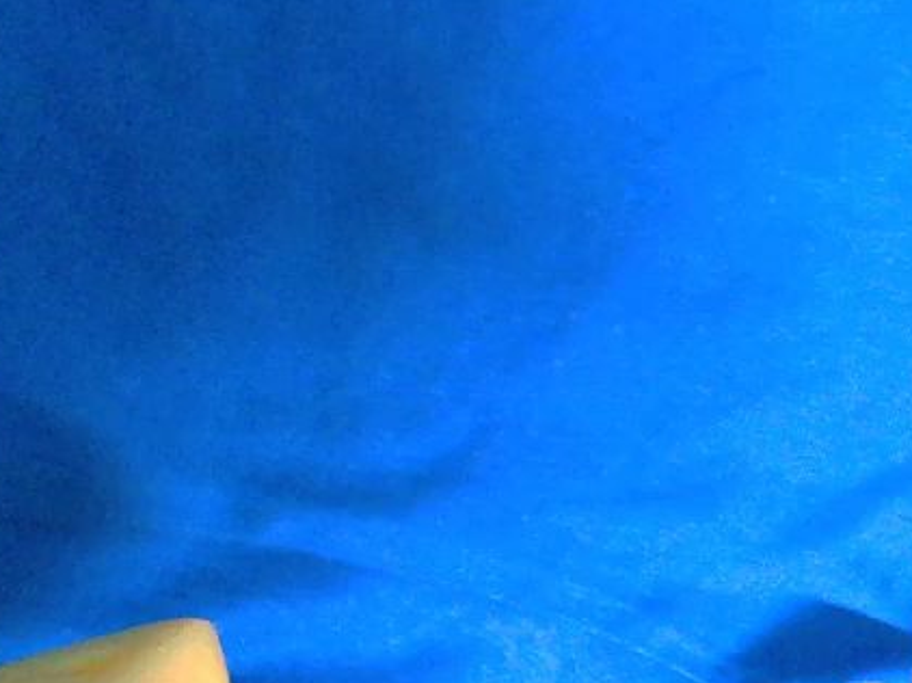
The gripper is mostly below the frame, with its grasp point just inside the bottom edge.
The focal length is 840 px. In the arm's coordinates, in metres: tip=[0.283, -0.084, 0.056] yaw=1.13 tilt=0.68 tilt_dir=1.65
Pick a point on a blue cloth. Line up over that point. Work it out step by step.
Blue cloth: pixel (578, 288)
Going straight down, the gripper lands at: (404, 546)
Gap right in the image ≈ 0.032 m
Gap up in the image ≈ 0.037 m
Image right, in the arm's axes = (cos(yaw), sin(yaw)) = (cos(1.13), sin(1.13)) = (0.427, 0.904)
Image up, in the arm's axes = (-sin(yaw), cos(yaw)) = (-0.904, 0.427)
Move = gap right · image right + gap up · image up = 0.032 · (0.427, 0.904) + 0.037 · (-0.904, 0.427) = (-0.020, 0.045) m
Target = tip + move = (0.283, -0.084) + (-0.020, 0.045) = (0.263, -0.039) m
Length of the move = √((-0.020)² + 0.045²) = 0.049 m
Lined up before the move (within 0.02 m)? 0.049 ≥ 0.02, so no
